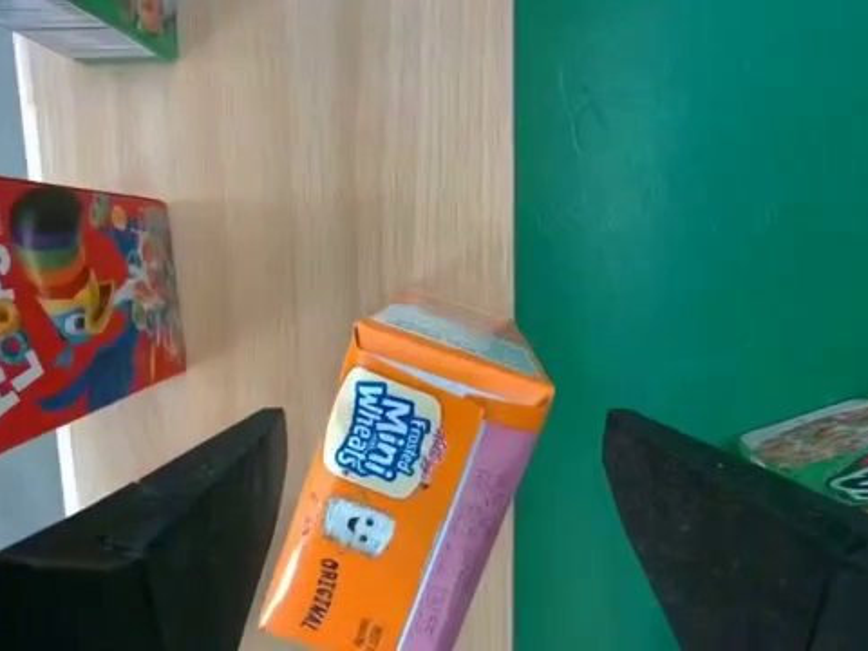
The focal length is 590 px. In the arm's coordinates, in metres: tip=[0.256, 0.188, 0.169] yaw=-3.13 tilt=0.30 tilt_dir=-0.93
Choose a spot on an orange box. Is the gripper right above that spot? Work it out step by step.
Orange box: at (447, 389)
Going straight down, the gripper lands at: (448, 432)
Gap right in the image ≈ -0.001 m
Gap up in the image ≈ 0.008 m
Image right, in the arm's axes = (cos(yaw), sin(yaw)) = (cos(-3.13), sin(-3.13)) = (-1.000, -0.012)
Image up, in the arm's axes = (-sin(yaw), cos(yaw)) = (0.012, -1.000)
Move = gap right × image right + gap up × image up = -0.001 × (-1.000, -0.012) + 0.008 × (0.012, -1.000) = (0.001, -0.008) m
Goal = tip + move = (0.256, 0.188) + (0.001, -0.008) = (0.257, 0.180) m
Length of the move = √(0.001² + (-0.008)²) = 0.008 m
Lined up (within 0.02 m)? 0.008 < 0.02, so yes
